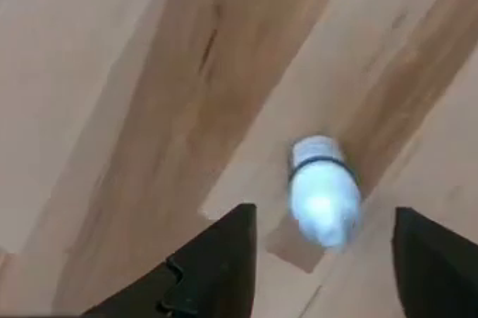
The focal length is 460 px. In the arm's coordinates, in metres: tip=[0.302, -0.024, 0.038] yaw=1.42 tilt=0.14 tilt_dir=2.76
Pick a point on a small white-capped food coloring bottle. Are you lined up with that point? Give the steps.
Small white-capped food coloring bottle: pixel (323, 190)
Spot straight below the gripper: (333, 230)
Error right in the picture ~ -0.002 m
Error up in the picture ~ 0.010 m
Picture right, in the arm's axes = (cos(yaw), sin(yaw)) = (cos(1.42), sin(1.42)) = (0.150, 0.989)
Picture up, in the arm's axes = (-sin(yaw), cos(yaw)) = (-0.989, 0.150)
Move = error right * picture right + error up * picture up = -0.002 * (0.150, 0.989) + 0.010 * (-0.989, 0.150) = (-0.010, 0.000) m
Goal = tip + move = (0.302, -0.024) + (-0.010, 0.000) = (0.292, -0.024) m
Distance to move = sqrt((-0.010)**2 + 0.000**2) = 0.010 m
Lined up (within 0.02 m)? 0.010 < 0.02, so yes
